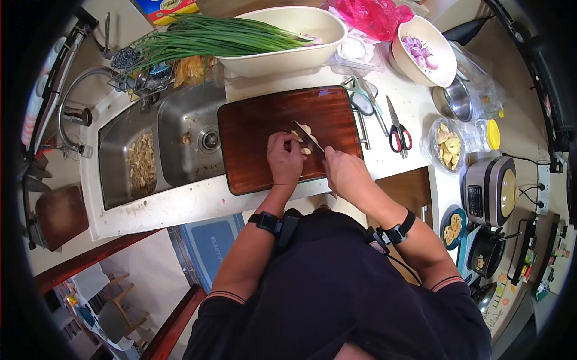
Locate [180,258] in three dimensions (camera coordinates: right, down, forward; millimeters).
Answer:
(-1014, 653, 1252)

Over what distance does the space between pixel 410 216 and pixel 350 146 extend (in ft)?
0.834

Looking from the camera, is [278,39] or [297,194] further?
[297,194]

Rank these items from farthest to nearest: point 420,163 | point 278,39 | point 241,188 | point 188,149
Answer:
1. point 188,149
2. point 420,163
3. point 241,188
4. point 278,39

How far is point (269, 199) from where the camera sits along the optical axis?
39.5cm

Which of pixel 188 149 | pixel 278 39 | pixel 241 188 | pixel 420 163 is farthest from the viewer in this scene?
pixel 188 149

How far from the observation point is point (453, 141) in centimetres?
44.1

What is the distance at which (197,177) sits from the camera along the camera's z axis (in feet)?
2.077

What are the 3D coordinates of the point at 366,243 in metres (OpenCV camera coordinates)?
(0.137, 0.125, 0.351)

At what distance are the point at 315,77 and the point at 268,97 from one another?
15.6 centimetres

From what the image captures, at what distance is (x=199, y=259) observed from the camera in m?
1.259

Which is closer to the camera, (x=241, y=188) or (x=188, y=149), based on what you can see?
(x=241, y=188)

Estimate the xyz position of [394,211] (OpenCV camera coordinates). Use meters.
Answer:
(0.175, 0.053, 0.308)

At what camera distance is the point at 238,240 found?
0.341 meters

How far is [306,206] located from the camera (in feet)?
4.112

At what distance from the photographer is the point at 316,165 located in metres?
0.482

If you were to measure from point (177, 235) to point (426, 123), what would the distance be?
1.764 metres

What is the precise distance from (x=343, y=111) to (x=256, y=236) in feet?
1.281

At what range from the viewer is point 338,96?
18.78 inches

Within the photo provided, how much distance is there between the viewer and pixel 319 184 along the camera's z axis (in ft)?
1.634

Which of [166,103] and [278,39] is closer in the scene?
[278,39]

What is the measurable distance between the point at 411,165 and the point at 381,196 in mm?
313

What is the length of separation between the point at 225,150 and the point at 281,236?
0.887ft
